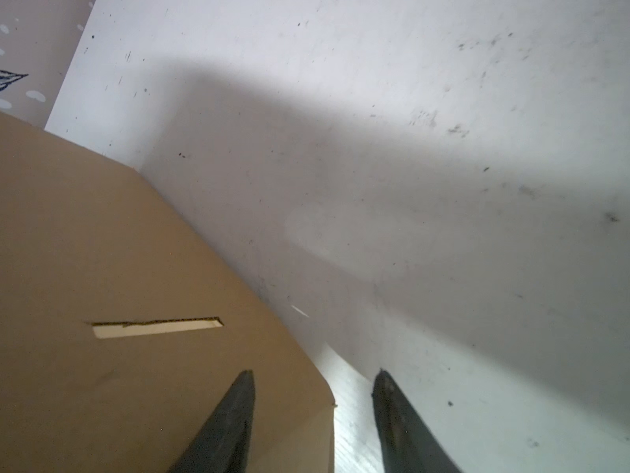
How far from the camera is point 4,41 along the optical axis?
19.01 inches

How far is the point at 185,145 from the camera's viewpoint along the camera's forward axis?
29.4 cm

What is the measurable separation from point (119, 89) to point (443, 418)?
1.757ft

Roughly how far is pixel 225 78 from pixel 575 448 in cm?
36.6

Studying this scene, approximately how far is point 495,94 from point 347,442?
219 mm

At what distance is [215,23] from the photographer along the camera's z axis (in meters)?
0.310

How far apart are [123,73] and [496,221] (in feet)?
1.697

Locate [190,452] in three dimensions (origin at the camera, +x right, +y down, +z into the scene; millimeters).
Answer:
(-29, 47, 62)

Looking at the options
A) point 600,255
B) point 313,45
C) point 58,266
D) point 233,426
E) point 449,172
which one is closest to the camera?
point 233,426

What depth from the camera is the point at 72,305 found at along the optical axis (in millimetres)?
93

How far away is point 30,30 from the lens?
0.501m

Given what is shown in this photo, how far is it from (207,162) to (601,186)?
294 mm

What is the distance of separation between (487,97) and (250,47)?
0.230 metres

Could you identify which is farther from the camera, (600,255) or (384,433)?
(600,255)

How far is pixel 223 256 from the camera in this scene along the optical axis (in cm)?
23.9

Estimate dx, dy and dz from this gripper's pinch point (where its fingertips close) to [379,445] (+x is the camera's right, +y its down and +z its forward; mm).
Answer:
(38, 65, 62)

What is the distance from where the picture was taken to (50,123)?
1.646 ft

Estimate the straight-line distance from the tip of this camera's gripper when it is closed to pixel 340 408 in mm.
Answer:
93

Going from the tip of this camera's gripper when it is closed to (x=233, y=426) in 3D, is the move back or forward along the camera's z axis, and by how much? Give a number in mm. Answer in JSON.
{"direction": "back", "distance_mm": 23}

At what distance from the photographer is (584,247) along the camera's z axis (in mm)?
132

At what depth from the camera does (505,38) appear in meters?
0.164

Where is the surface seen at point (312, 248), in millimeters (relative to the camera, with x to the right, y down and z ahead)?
(-2, 8, 200)

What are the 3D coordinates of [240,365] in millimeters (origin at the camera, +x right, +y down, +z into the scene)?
(-33, 54, 119)

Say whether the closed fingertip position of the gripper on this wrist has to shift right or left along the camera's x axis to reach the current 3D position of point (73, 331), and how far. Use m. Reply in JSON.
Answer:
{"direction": "left", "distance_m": 0.077}

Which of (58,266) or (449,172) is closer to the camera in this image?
(58,266)

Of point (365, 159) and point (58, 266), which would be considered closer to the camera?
point (58, 266)

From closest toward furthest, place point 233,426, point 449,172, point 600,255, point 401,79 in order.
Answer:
point 233,426, point 600,255, point 449,172, point 401,79
